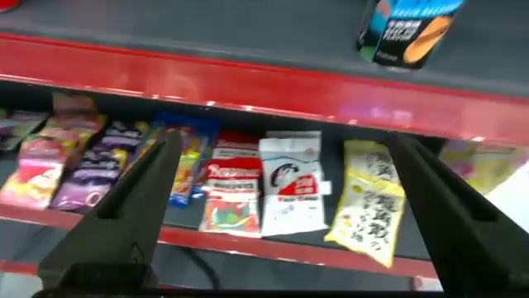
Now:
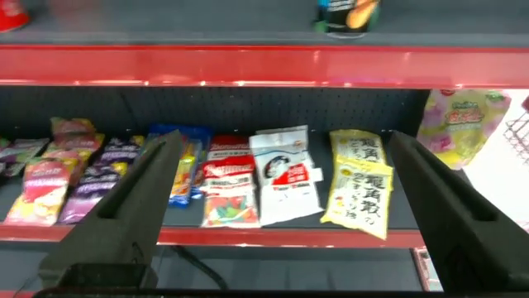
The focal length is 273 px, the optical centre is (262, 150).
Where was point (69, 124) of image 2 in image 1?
[70, 100]
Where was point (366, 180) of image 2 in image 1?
[377, 201]
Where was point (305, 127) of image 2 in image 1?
[319, 134]
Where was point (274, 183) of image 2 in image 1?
[279, 193]
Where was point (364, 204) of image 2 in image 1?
[372, 226]
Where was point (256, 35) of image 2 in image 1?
[289, 54]
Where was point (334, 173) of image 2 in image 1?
[344, 188]
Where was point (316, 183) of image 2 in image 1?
[323, 197]
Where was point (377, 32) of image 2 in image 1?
[432, 68]
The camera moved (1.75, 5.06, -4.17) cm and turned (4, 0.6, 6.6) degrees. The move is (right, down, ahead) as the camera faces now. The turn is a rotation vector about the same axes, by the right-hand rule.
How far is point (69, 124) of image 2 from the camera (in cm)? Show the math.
Match in image 1: (70, 100)
Lens distortion: small
Without the rotation = (70, 100) rotated by (-4, -0.6, -6.6) degrees = (64, 142)
Shift in y = 142 - 124 = 18 px
Pixels from centre = 142 - 150 = -8 px
Depth = (focal length * move down - pixels from centre * move ahead) / shift = (273 * 5.06 - (-8) * (-4.17)) / 18 = (1381.38 - 33.36) / 18 = 1348.02 / 18 = 74.9 cm
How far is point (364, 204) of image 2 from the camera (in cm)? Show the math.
Match in image 1: (372, 226)
Lens distortion: small
Without the rotation = (372, 226) rotated by (-4, -0.6, -6.6) degrees = (380, 233)
Shift in y = 233 - 204 = 29 px
Pixels from centre = 233 - 150 = 83 px
Depth = (focal length * move down - pixels from centre * move ahead) / shift = (273 * 5.06 - 83 * (-4.17)) / 29 = (1381.38 - (-346.11)) / 29 = 1727.49 / 29 = 59.6 cm
